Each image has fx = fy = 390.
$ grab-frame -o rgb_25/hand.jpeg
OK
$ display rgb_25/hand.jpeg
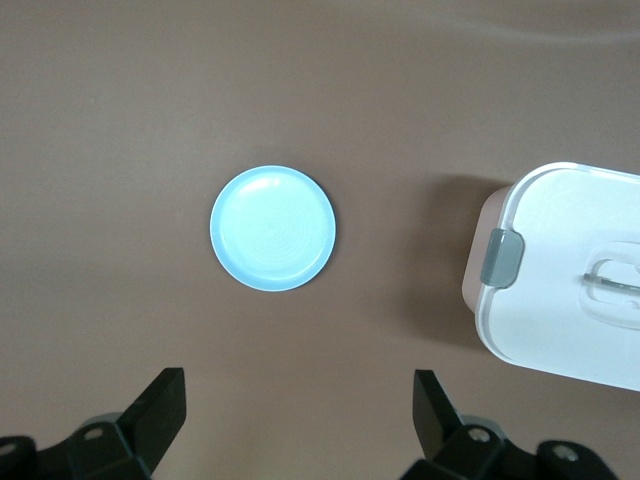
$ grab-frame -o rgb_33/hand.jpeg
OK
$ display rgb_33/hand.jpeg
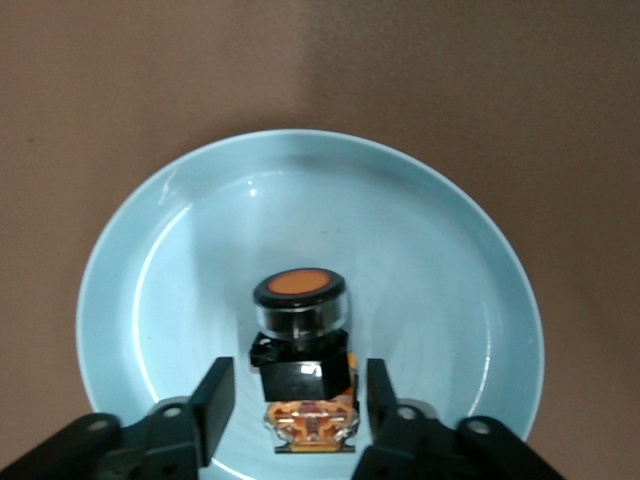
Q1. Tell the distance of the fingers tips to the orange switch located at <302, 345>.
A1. 37mm in a straight line.

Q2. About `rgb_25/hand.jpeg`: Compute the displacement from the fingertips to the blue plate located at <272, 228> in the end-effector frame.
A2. 66mm left, 49mm up and 421mm forward, relative to the hand.

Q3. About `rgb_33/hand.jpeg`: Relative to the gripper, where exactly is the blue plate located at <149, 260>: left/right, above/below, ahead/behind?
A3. 62mm left, 56mm up and 2mm forward to reach the blue plate located at <149, 260>.

